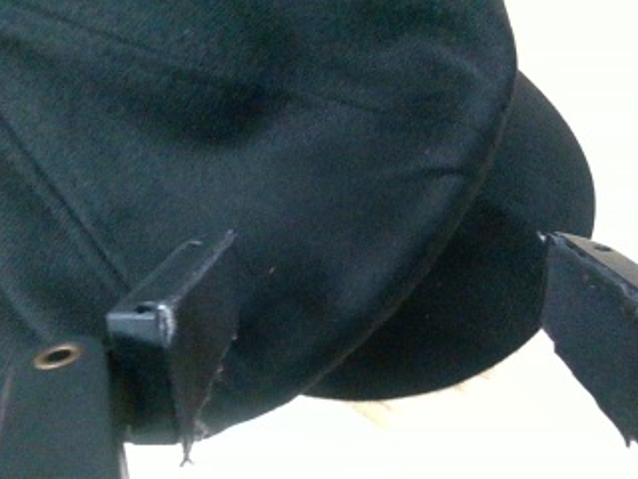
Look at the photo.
- What is the direct line distance between the stiff brim at <483, 300> and the surface at <26, 418>?
- It comes to 14.4 cm.
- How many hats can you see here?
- There is one hat.
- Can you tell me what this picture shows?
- A dark cap with a brim lies on a bright, pale surface, with black gripper fingers reaching in from the lower edges.
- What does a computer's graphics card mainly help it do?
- Render images and video
- What's the distance to the stiff brim at <483, 300> from the camera position?
- The stiff brim at <483, 300> sits about 16.0 cm away.
- Say whether the surface at <579, 218> is located less than 40 cm from the camera that shot this. (Y/N)
- Y
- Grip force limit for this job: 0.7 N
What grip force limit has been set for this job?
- The grip force limit is 0.7 N.
- Estimate how far from the lens the surface at <26, 418> is.
- I'd say 5.4 cm.
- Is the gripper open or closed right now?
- The gripper is open.
